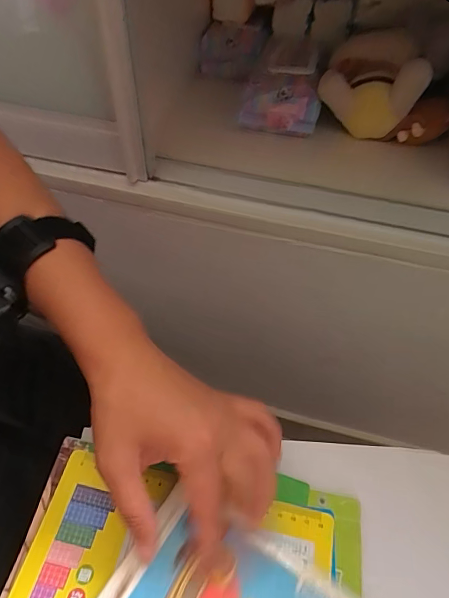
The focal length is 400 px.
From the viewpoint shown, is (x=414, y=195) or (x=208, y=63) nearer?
(x=414, y=195)

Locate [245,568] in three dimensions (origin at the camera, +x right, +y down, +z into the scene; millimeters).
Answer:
(14, 178, 264)

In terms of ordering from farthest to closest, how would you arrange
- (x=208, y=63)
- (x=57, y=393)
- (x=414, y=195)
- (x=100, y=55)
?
(x=208, y=63), (x=414, y=195), (x=100, y=55), (x=57, y=393)

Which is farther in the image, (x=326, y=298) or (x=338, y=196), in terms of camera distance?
(x=326, y=298)

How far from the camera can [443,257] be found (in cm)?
41.2

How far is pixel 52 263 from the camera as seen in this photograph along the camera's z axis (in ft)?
0.912

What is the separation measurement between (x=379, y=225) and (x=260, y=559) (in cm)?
33.0

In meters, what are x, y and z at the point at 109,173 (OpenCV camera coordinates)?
(-0.132, -0.144, 0.458)

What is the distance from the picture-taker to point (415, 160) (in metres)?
0.512

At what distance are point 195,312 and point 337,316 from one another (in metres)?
0.236

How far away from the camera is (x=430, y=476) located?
12.77 inches

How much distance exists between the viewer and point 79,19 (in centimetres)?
38.1

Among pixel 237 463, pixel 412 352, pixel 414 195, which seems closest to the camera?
pixel 237 463

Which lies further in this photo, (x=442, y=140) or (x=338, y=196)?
(x=442, y=140)

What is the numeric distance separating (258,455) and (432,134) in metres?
0.456

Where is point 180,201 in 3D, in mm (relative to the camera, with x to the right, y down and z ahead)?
(-49, -109, 447)

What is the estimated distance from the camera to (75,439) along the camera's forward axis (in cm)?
31.4

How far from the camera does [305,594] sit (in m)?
0.259

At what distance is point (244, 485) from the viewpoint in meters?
0.265

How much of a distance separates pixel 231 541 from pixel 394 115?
0.497 meters

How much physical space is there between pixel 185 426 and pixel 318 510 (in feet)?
0.449

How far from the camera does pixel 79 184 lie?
1.522ft

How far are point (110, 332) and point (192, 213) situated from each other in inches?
8.71
